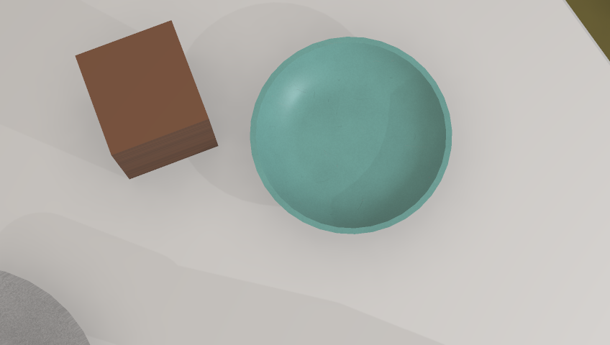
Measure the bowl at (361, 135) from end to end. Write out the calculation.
True size ≈ 10.1 cm
Opposite edges: (249, 135), (451, 135)
Size in pixels = 451 − 249 = 202 px
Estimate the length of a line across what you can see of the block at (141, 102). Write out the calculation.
True size ≈ 4.9 cm
Opposite edges: (97, 119), (195, 83)
Size in pixels = √((195 − 97)² + (119 − 83)²) = 104 px
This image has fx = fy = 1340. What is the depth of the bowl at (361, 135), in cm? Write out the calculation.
Depth = focal length × true size ÷ size in pixels = 1340 × 10.1 ÷ 202 = 67.0 cm
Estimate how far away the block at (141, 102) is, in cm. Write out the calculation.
Depth = focal length × true size ÷ size in pixels = 1340 × 4.9 ÷ 104 = 63.1 cm
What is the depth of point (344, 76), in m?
0.694
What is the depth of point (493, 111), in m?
0.696
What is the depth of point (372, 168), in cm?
68.7
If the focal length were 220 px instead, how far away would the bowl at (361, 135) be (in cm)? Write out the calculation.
Depth = focal length × true size ÷ size in pixels = 220 × 10.1 ÷ 202 = 11.0 cm
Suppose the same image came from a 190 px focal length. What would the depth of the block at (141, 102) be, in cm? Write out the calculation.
Depth = focal length × true size ÷ size in pixels = 190 × 4.9 ÷ 104 = 9.0 cm
